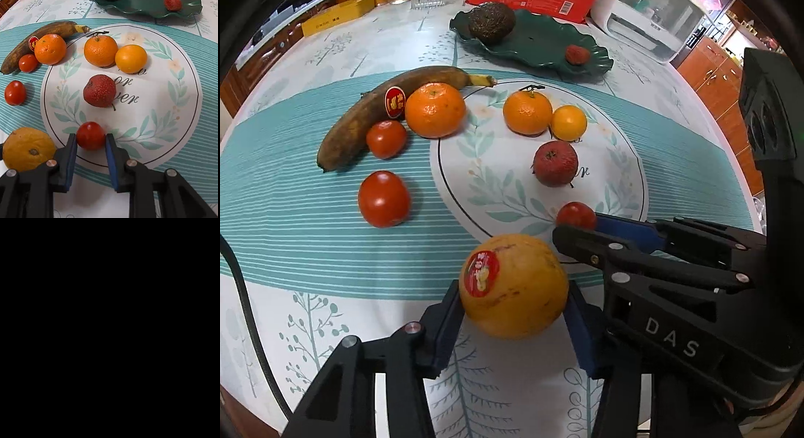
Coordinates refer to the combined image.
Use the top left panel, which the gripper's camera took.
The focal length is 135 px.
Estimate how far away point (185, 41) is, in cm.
14.6
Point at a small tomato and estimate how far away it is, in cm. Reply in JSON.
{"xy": [91, 136], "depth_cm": 11.1}
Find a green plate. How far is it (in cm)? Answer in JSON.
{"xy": [147, 2], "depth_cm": 18.6}
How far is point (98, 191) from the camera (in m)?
0.112
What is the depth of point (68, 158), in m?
0.085
